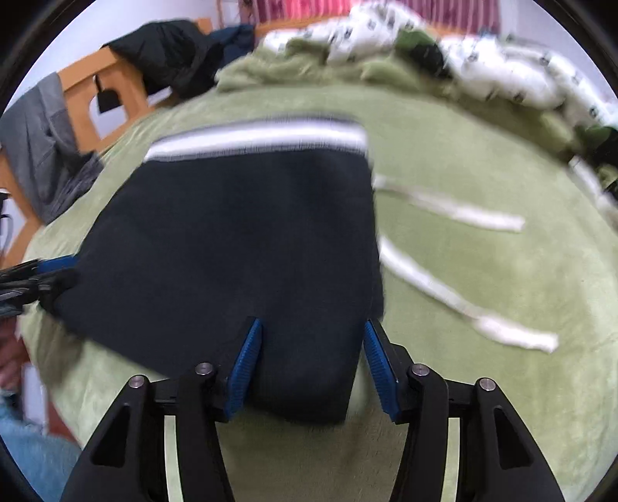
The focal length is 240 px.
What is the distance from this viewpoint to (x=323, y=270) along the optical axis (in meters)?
0.13

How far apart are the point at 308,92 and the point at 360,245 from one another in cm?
55.2

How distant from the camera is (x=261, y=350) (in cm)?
11.0

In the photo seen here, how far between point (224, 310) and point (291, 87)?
0.68 m

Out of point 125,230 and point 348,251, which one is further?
point 125,230

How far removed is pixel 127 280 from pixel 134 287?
0.01 m

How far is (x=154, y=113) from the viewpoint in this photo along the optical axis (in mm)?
613

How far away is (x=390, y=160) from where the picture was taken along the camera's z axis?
263 millimetres

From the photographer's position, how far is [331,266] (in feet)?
0.42

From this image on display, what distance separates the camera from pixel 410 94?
18.48 inches

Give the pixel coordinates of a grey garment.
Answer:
(43, 143)

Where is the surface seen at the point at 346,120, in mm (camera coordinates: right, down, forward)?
(32, -137, 199)

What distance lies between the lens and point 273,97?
0.49 m

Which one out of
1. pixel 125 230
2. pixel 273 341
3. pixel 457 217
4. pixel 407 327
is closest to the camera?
pixel 273 341

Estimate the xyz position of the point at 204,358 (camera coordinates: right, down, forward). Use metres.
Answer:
(-0.059, 0.052, 0.112)

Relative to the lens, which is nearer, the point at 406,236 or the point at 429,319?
the point at 429,319

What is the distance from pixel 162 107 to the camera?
0.66 m
